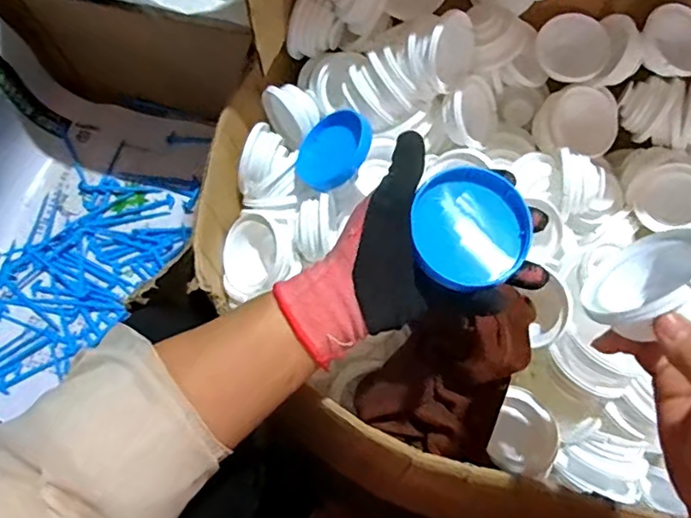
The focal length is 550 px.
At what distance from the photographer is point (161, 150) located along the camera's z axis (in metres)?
0.93

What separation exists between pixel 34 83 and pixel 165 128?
197mm

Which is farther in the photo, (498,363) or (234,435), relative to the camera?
(498,363)

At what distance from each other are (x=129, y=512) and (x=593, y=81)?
54.4 cm

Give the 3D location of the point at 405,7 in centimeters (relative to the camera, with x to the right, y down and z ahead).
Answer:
(5.9, -24.5, 52.6)

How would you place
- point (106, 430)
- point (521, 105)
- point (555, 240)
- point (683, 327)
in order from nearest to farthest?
point (683, 327) < point (106, 430) < point (555, 240) < point (521, 105)

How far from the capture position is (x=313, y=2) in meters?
0.54

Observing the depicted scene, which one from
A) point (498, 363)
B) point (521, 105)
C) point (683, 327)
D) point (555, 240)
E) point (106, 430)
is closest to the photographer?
point (683, 327)

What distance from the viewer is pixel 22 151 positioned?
85.3 centimetres

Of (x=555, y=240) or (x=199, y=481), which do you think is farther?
(x=555, y=240)

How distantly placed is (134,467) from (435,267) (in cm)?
20.8

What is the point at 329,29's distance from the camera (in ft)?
1.82

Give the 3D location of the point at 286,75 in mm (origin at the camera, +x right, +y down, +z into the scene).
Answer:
(-62, -195, 581)

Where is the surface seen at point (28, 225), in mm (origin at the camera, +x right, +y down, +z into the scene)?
(-484, -53, 870)

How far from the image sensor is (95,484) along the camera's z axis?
31.4cm

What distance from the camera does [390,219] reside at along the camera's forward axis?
343mm

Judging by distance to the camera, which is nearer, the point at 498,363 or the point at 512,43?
the point at 498,363

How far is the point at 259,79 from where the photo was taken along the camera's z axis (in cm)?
55.4

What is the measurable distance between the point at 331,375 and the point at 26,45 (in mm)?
698

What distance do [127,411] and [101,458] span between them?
0.03 metres

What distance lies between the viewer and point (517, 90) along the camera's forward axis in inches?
23.44

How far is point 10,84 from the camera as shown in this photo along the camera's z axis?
0.82 meters

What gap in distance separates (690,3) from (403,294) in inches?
18.97
